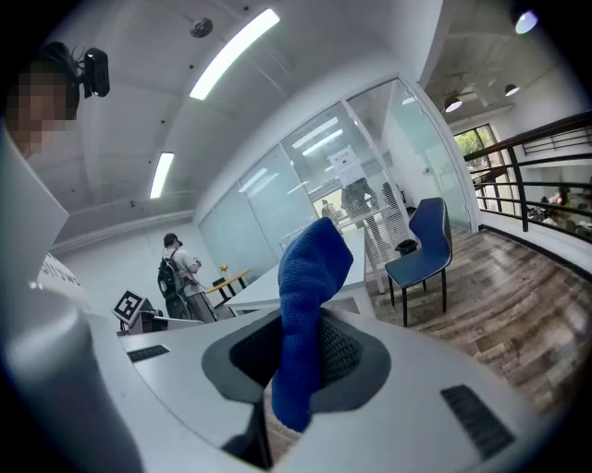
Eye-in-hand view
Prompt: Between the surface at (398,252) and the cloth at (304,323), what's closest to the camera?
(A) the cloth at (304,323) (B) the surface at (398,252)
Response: (A)

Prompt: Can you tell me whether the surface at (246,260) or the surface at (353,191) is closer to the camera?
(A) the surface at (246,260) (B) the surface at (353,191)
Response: (B)

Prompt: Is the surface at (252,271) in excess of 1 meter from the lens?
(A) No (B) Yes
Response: (B)

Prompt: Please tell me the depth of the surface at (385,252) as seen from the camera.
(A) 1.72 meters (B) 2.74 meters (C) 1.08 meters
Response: (A)

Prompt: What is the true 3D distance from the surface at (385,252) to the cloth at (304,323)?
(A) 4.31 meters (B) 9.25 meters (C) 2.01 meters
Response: (C)

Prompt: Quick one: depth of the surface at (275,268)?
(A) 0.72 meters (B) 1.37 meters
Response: (B)

